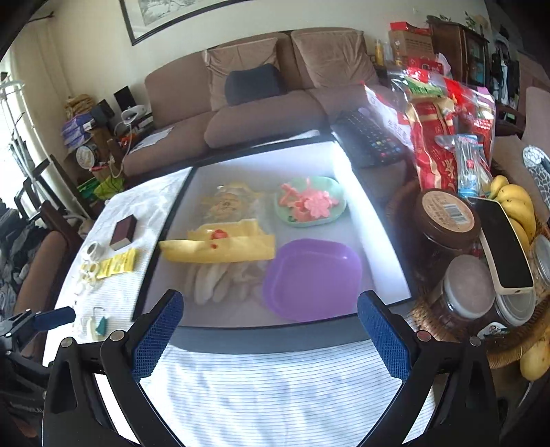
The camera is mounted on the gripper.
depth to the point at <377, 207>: 0.225 metres.
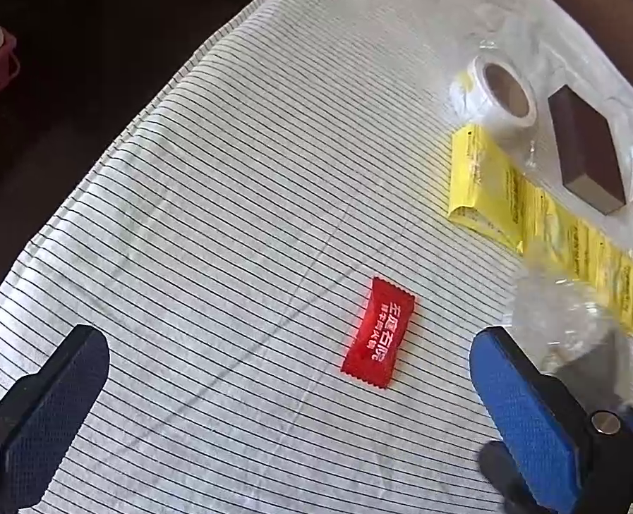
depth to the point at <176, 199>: 0.169 metres.
